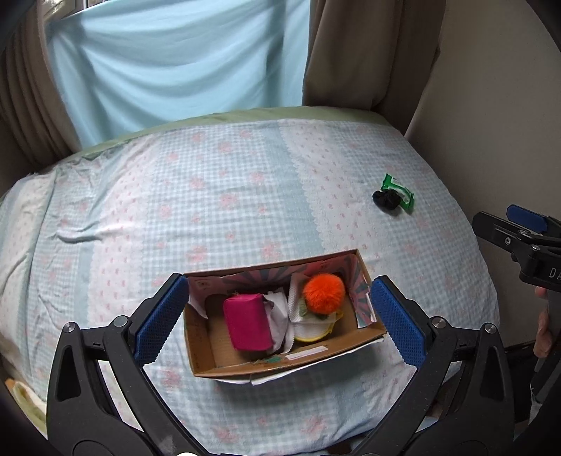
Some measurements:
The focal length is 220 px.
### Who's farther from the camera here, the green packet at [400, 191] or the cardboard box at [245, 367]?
green packet

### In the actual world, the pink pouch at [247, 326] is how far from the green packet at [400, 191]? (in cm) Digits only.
51

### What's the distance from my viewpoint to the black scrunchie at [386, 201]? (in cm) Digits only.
54

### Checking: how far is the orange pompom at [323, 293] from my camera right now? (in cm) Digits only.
34

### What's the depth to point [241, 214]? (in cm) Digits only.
52

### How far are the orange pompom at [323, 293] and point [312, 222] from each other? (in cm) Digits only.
21

